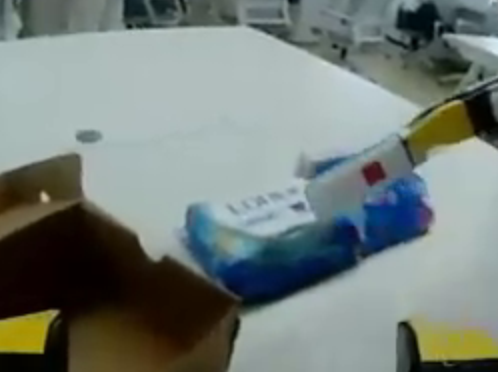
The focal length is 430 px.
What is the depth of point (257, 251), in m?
0.341
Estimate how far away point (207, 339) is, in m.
0.218
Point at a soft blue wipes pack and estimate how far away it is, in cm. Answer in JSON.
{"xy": [265, 243], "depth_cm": 34.5}
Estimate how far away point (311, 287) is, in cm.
38.1
